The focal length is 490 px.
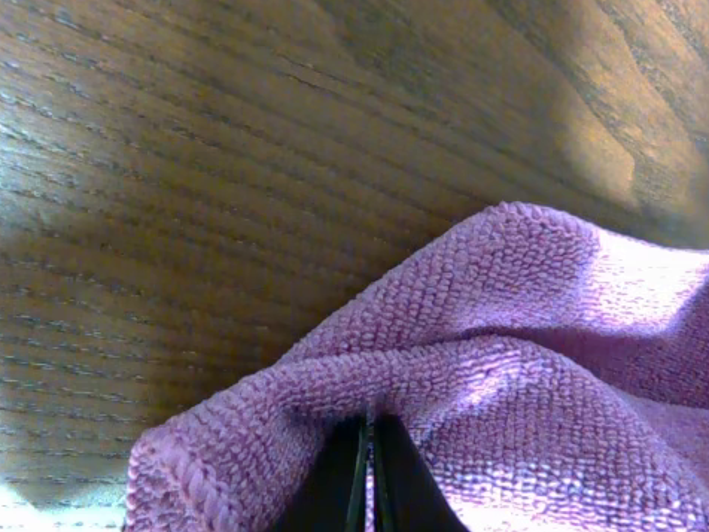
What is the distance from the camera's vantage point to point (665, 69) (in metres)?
0.11

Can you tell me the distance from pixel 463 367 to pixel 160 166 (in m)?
0.06

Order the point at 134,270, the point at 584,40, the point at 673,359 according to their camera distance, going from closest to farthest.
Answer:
the point at 134,270 < the point at 584,40 < the point at 673,359

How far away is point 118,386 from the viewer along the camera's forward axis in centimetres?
7.8

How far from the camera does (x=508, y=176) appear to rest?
0.322 ft

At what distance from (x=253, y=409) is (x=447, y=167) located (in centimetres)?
5.5

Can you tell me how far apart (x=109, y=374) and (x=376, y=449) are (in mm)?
44

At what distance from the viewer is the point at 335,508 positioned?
6.0 centimetres

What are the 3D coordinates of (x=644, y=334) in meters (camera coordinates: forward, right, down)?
(0.112, 0.069, 0.016)

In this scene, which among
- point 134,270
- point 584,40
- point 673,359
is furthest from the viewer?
point 673,359

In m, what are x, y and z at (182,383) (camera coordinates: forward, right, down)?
(0.083, -0.029, 0.020)

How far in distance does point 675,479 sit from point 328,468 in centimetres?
6.5

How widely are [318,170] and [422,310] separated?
0.03 m

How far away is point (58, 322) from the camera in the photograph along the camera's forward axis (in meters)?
0.07

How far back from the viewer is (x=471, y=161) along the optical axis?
0.09 meters

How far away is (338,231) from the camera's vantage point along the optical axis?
0.09 m

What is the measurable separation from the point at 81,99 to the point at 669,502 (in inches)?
4.47

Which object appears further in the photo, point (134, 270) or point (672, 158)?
point (672, 158)

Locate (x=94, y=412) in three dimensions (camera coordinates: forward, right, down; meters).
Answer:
(0.078, -0.042, 0.023)

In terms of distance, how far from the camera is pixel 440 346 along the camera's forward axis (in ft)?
0.30

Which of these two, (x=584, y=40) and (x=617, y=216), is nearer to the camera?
(x=584, y=40)

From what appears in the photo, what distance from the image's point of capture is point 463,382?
0.09 m
